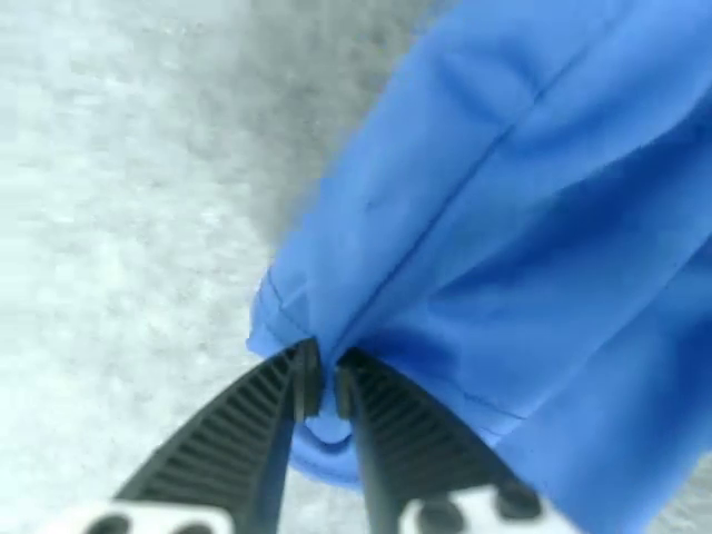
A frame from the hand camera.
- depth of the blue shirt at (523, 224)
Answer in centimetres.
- Approximately 14 cm.
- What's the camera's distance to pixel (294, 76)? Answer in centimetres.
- Approximately 15 cm.
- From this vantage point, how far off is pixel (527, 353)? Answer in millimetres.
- Approximately 143 mm.
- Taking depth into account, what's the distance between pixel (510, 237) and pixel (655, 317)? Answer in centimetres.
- Approximately 5 cm.
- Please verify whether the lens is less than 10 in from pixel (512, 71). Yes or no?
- Yes.
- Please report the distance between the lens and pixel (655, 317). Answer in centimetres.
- Approximately 14 cm.
